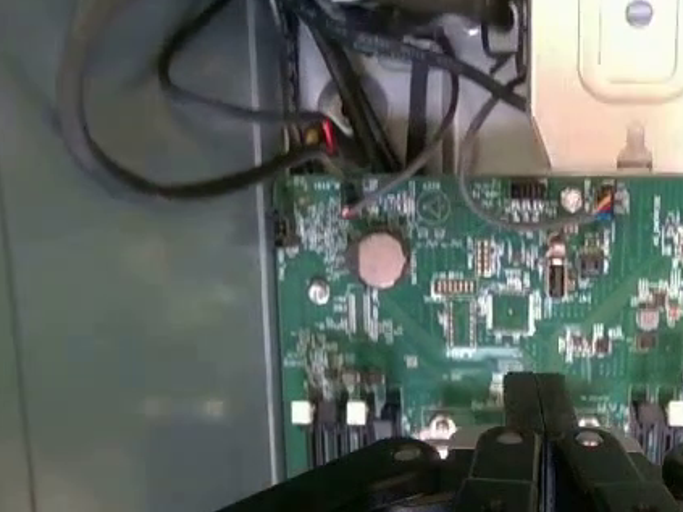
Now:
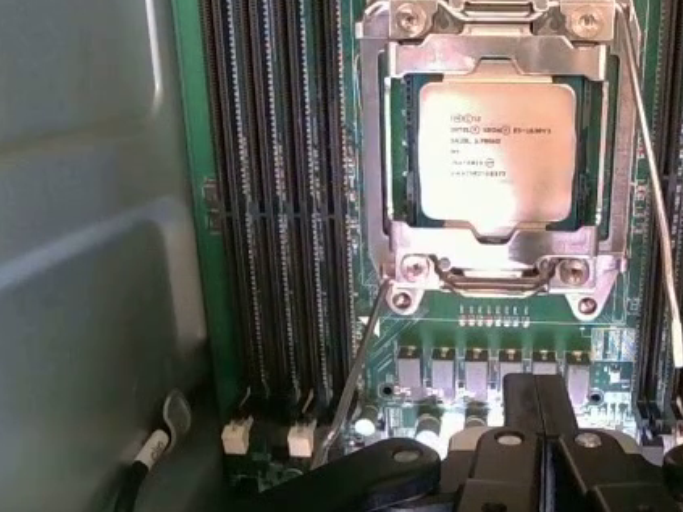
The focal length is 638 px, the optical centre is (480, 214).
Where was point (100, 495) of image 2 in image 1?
out of view
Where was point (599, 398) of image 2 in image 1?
out of view
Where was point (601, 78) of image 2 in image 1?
hidden
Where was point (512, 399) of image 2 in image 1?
on the gripper
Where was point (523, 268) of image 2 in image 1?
out of view
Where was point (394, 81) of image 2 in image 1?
hidden
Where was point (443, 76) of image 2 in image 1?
hidden
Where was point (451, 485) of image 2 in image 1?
on the gripper
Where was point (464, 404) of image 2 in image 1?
out of view
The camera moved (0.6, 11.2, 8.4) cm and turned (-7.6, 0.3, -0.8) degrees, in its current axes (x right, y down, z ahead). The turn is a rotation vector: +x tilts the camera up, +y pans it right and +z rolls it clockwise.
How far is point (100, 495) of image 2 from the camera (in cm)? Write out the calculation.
Same point in image 1: out of view, so can't triangulate
Depth by eye ≈ 16.0 cm
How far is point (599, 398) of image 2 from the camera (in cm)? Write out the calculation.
Same point in image 1: out of view, so can't triangulate
Depth by eye ≈ 19.9 cm
